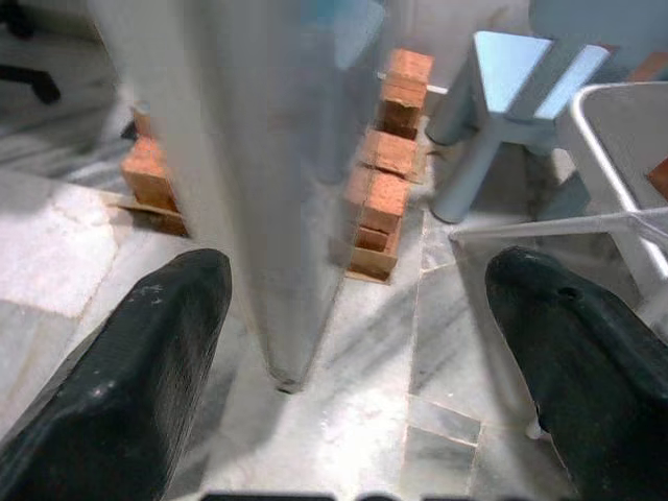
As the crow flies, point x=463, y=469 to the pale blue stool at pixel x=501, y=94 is 0.652m.
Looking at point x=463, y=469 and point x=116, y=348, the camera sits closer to point x=116, y=348.
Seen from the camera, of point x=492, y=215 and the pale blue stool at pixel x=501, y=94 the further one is point x=492, y=215.
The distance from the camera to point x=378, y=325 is 0.827m.
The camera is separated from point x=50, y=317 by 0.801m.
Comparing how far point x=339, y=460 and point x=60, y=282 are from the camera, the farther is point x=60, y=282.
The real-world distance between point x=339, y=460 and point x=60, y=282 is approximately 0.635m.
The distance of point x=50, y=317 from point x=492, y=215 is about 0.939m.
